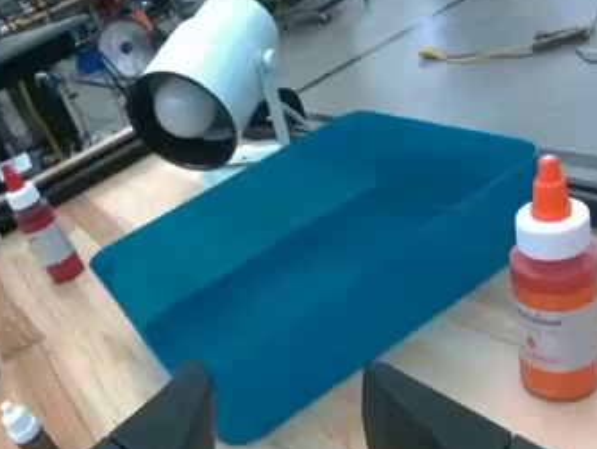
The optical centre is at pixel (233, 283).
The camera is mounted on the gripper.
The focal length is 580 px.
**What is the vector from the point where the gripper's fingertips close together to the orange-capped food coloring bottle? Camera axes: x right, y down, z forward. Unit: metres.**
(0.120, -0.029, 0.122)

